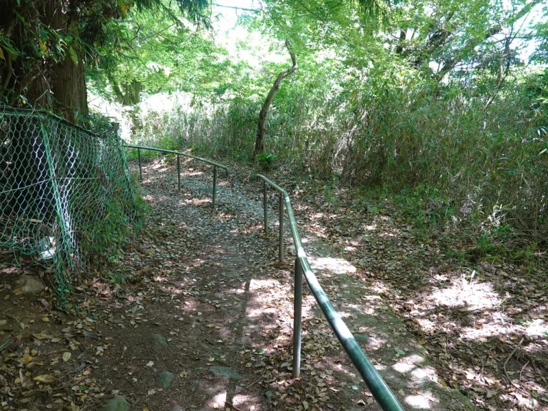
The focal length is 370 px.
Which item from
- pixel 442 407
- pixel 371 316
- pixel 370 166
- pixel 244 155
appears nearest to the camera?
pixel 442 407

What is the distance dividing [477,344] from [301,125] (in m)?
7.06

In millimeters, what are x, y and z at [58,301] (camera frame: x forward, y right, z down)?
(3397, -1954, 866)

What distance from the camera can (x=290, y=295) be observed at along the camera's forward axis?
4200 mm

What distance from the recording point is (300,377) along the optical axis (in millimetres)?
2801

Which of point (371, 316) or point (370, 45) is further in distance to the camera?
point (370, 45)

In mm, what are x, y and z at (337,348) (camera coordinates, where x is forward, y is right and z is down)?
(3216, 543, 1224)

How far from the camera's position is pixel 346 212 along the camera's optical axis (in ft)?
24.3

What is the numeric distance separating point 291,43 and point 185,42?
387 centimetres

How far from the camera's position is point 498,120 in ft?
23.2

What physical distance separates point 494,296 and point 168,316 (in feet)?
11.7

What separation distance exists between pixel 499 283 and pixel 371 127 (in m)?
4.76

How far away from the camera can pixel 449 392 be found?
2778 mm

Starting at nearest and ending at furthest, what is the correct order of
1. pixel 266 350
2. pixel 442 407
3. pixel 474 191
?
1. pixel 442 407
2. pixel 266 350
3. pixel 474 191

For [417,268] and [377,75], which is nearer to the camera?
[417,268]

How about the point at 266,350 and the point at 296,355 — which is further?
the point at 266,350

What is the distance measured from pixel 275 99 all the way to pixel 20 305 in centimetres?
1001

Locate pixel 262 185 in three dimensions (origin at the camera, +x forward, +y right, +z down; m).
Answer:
(9.73, -0.29, -0.53)

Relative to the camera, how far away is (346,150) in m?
8.89

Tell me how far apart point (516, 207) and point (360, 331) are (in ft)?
11.3

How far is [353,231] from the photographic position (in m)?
6.56

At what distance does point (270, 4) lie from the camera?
8.87 metres

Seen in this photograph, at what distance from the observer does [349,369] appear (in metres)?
2.95
